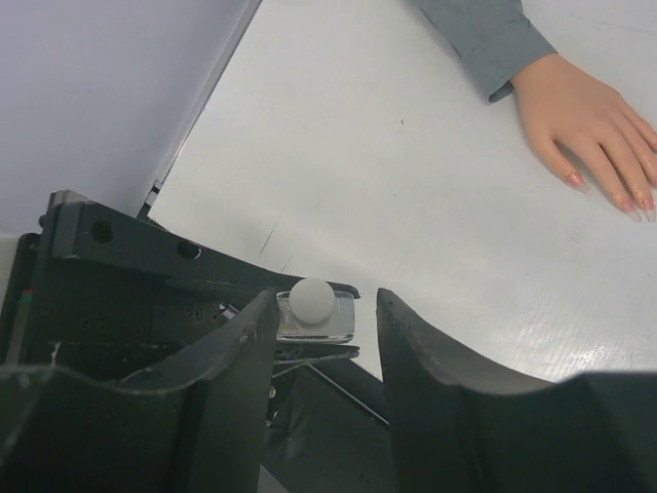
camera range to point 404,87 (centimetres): 48.1
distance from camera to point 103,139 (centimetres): 55.9
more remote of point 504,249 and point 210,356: point 504,249
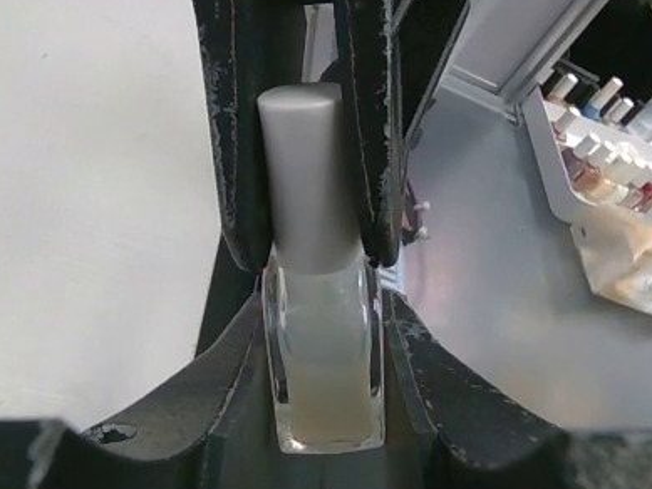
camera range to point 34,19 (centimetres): 57.8
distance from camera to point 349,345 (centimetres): 12.0
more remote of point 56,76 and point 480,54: point 480,54
